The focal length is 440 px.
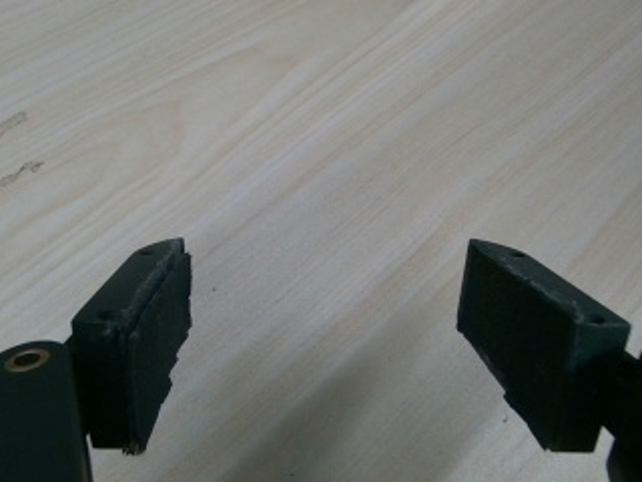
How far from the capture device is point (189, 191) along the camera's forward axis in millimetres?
155

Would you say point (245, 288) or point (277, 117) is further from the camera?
point (277, 117)

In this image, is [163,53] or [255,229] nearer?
[255,229]

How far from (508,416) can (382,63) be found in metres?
0.14

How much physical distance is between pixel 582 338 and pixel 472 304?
3.0 centimetres

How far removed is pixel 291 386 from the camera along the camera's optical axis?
0.424 feet

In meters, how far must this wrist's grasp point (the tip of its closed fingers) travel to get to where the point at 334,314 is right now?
0.03

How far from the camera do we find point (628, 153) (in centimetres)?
17.8

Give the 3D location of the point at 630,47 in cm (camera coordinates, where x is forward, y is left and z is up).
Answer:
(20.6, -13.8, 8.7)

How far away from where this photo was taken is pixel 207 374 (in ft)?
0.42

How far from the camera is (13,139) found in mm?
159

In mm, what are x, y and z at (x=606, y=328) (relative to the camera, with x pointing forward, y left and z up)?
(71, -44, -14)

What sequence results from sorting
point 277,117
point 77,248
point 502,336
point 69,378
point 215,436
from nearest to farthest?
point 69,378
point 502,336
point 215,436
point 77,248
point 277,117

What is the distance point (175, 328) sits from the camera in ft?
0.29

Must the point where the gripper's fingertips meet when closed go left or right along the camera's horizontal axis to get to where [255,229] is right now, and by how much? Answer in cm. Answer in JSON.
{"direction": "left", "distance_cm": 2.4}

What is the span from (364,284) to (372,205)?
3.0cm

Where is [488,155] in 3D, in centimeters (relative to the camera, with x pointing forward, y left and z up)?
(17.3, -6.4, 3.3)

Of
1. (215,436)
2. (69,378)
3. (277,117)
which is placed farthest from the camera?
(277,117)

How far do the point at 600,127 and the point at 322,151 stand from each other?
0.373 feet

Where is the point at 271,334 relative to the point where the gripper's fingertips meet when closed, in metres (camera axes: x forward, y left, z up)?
(0.022, 0.016, -0.022)

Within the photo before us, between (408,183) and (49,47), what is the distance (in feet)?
0.55

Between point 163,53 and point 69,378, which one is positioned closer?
point 69,378

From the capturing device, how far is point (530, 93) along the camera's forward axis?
0.19 meters

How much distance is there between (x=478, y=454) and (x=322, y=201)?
0.303 ft

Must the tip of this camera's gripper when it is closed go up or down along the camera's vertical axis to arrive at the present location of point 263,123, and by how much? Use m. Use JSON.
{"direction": "up", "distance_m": 0.054}

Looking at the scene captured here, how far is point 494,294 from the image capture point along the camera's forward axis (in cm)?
9.2

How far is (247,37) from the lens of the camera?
19.3 cm
